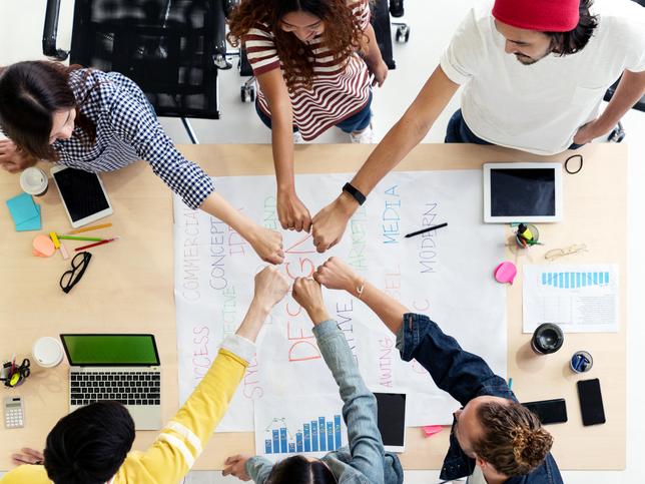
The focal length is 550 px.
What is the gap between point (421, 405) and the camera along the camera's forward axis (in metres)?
1.66

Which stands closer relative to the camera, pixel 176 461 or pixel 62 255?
pixel 176 461

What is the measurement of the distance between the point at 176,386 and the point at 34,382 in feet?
1.39

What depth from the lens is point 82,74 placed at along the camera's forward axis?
1.43 meters

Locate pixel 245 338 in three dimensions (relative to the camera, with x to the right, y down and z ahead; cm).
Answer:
(-19, 24, 136)

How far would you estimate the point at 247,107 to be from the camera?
2.36 m

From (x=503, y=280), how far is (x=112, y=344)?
3.83 feet

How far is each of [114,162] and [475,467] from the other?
1.31 metres

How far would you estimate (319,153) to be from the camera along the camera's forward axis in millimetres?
1652

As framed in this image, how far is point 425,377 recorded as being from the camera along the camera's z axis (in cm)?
166

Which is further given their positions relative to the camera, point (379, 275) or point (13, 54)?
point (13, 54)

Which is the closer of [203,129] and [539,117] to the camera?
[539,117]

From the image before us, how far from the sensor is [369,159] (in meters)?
1.47

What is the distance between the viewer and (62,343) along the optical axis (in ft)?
5.39

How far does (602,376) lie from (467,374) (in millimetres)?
550

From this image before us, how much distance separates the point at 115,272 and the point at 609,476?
202 centimetres

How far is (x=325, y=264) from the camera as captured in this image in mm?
1515

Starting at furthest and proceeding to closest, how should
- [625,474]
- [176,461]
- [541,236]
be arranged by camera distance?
[625,474] > [541,236] > [176,461]

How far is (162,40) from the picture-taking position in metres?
1.90

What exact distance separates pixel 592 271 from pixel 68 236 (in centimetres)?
156

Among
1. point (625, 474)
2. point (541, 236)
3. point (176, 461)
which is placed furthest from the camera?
point (625, 474)

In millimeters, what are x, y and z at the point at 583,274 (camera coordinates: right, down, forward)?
(771, 95, 1634)

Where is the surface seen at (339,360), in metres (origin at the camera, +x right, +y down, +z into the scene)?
(0.04, 0.28, 1.33)
